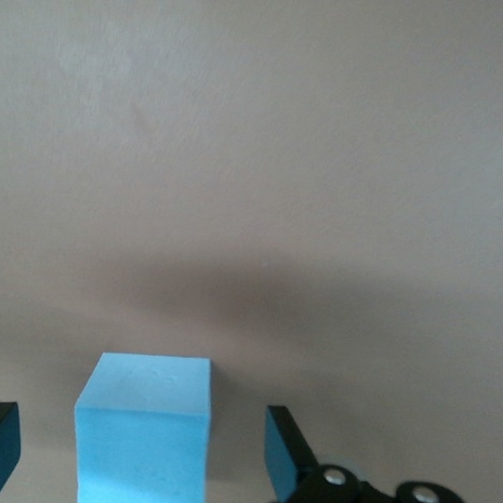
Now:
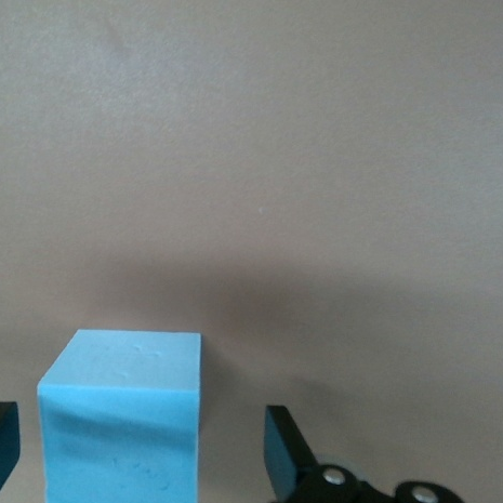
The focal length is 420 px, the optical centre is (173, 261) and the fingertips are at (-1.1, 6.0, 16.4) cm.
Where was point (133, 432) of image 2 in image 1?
[152, 447]
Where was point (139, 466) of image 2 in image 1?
[156, 475]
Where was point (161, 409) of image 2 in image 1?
[177, 429]
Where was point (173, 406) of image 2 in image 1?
[187, 426]
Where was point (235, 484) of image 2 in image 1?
[240, 480]
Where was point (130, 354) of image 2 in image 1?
[150, 378]
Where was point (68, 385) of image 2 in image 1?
[100, 406]
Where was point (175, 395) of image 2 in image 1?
[189, 417]
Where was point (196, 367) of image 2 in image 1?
[206, 392]
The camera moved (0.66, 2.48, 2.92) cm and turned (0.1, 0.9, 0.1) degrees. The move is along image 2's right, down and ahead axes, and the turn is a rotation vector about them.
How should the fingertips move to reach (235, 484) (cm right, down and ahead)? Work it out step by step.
Match in image 1: (240, 480)
Lens distortion: too large to triangulate
Depth by eye: about 21.9 cm
Right of the camera = (x - centre x) * depth / focal length = (235 - 173) * 21.9 / 420 = 3.2 cm
Down from the camera = (y - centre y) * depth / focal length = (484 - 261) * 21.9 / 420 = 11.6 cm
Offset = (right, down, depth) - fingertips = (3.2, 11.6, 21.9) - (-1.1, 6.0, 16.4) = (4.3, 5.6, 5.5) cm
If I closed now, would that point be between the fingertips? no
